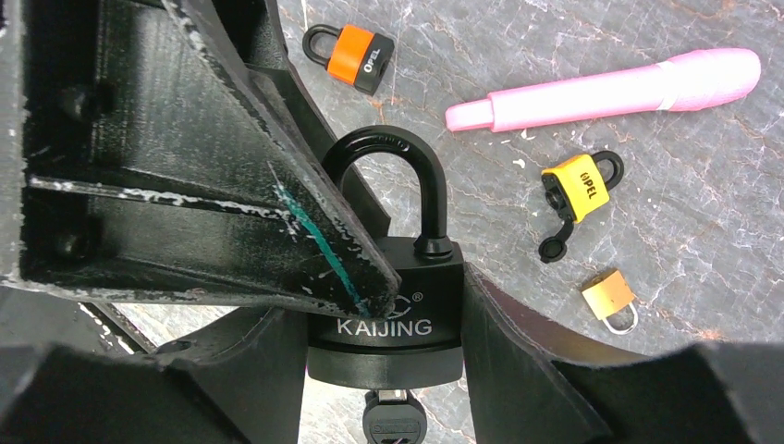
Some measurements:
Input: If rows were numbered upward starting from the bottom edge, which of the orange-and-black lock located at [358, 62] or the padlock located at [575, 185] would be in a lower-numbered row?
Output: The padlock.
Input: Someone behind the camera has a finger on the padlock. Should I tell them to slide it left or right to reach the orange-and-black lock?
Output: Left.
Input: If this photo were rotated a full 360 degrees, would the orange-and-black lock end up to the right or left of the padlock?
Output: Left.
